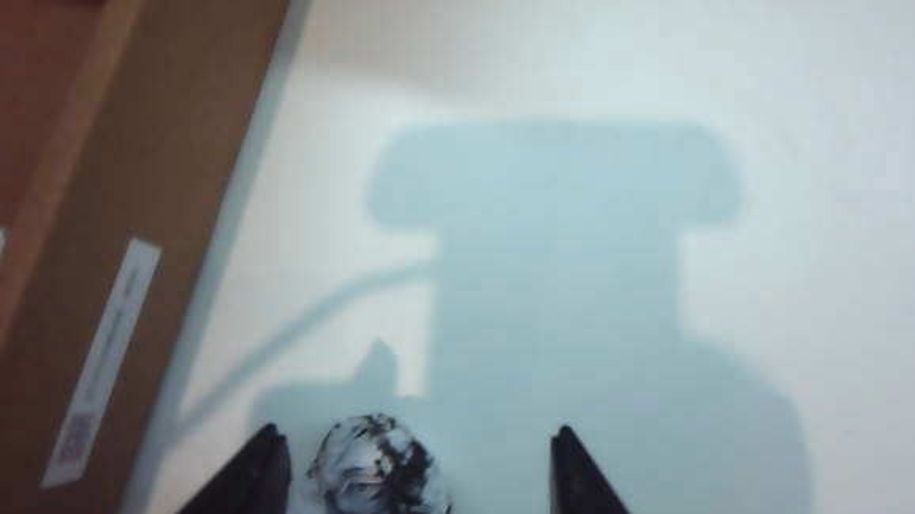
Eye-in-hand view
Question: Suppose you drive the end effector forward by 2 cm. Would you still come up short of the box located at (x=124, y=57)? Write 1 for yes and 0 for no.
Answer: 1

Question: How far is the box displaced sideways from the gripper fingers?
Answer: Left 5.3 cm.

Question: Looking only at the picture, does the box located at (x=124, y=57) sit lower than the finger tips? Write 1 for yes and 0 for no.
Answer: 0.

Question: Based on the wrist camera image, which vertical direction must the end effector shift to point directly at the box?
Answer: Up.

